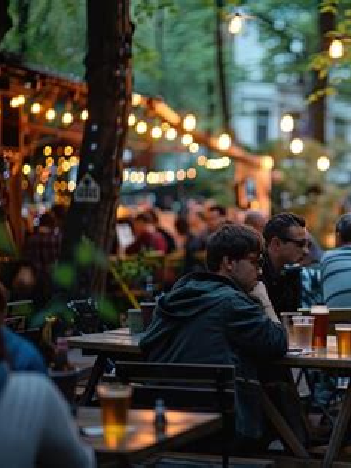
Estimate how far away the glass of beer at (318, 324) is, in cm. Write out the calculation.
Edge pixels: (319, 305), (319, 348)
Physical size ≈ 27.2 cm
Size in pixels = 348 − 305 = 43 px
Focal length ≈ 1430 px
Distance from the camera = focal length × physical size / size in pixels = 1430 × 27.2 / 43 = 904.6 cm
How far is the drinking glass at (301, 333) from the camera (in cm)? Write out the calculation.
Edge pixels: (305, 316), (303, 350)
Physical size ≈ 20.7 cm
Size in pixels = √((305 − 303)² + (350 − 316)²) = 34 px
Distance from the camera = focal length × physical size / size in pixels = 1430 × 20.7 / 34 = 870.6 cm
